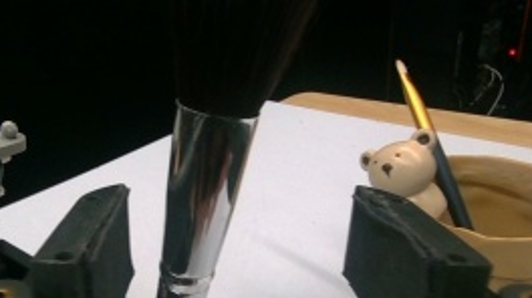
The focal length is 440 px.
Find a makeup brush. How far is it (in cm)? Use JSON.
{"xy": [238, 63], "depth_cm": 6.3}
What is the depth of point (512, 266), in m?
0.166
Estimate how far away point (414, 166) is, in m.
0.182
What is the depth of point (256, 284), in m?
0.285
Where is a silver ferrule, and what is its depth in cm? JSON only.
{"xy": [212, 137], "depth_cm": 7.3}
